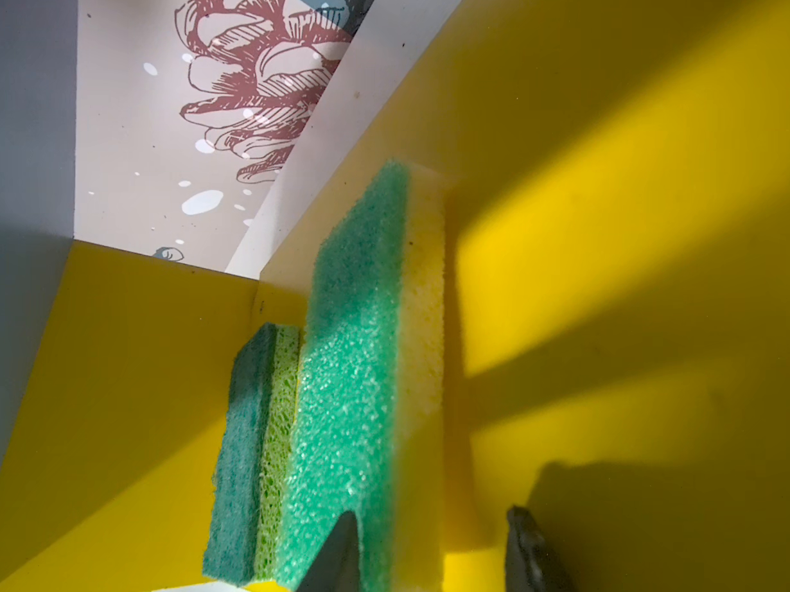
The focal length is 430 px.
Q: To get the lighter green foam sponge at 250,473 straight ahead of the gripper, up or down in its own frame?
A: Shift down.
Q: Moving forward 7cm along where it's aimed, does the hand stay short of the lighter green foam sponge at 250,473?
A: yep
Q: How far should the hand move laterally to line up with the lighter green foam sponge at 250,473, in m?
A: Roughly 0.090m to the left.
